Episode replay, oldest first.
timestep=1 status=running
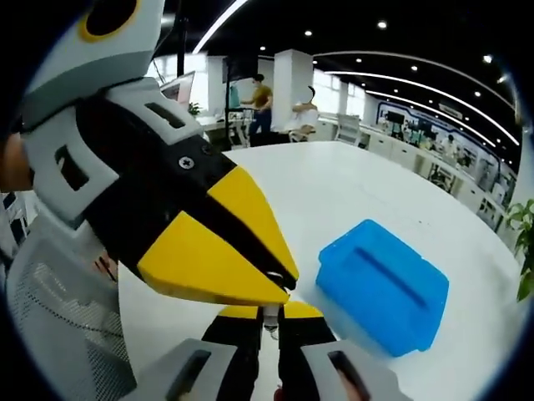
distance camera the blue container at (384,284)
Around 197 millimetres.
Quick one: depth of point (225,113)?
Around 1602 millimetres.
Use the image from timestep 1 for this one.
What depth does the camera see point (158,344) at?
Around 122 millimetres.
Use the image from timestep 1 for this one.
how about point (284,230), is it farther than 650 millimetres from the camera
Nope.
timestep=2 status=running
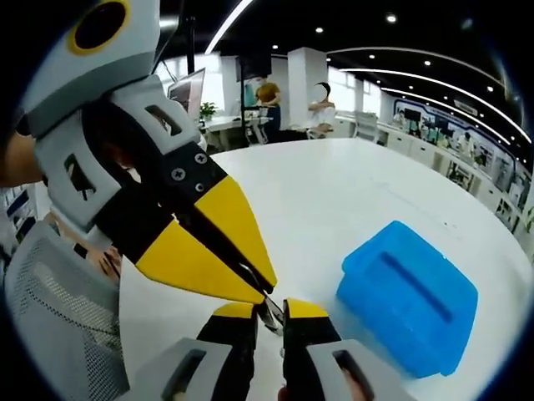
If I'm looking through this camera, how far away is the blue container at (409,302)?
Around 143 millimetres.
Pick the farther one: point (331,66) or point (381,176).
Point (331,66).
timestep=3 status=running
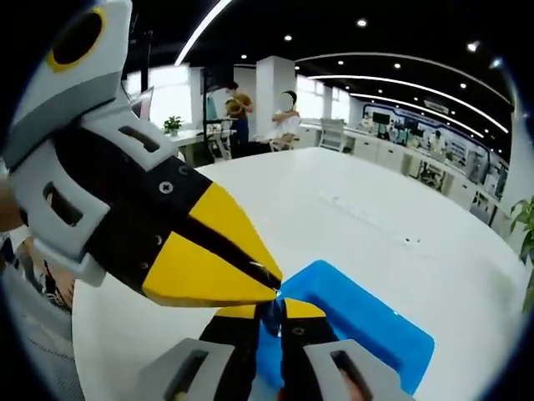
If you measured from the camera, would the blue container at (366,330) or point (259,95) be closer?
The blue container at (366,330).
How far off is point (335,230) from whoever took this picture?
Around 317 millimetres.
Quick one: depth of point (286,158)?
Around 746 millimetres.
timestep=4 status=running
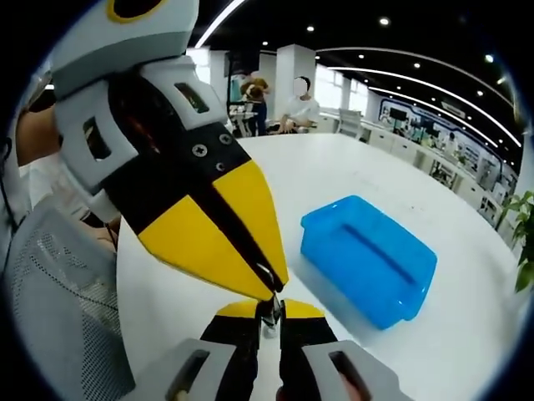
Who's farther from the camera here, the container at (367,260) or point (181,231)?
The container at (367,260).
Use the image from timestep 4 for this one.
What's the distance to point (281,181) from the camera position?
Around 399 millimetres.
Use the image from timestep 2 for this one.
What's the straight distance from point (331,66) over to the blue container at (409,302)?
Around 5653 millimetres.
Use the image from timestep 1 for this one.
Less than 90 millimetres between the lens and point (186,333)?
Nope.
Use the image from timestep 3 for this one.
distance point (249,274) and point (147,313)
Around 201 millimetres.
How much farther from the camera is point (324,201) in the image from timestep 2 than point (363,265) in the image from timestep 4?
120 millimetres.
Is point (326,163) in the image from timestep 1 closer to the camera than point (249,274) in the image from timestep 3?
Nope.
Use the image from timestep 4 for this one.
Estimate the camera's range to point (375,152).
Around 749 millimetres.
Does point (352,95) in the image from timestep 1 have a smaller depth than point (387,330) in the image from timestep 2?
Nope.
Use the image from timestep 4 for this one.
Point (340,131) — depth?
Around 2603 millimetres.
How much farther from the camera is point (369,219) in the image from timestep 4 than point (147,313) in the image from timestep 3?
82 millimetres.
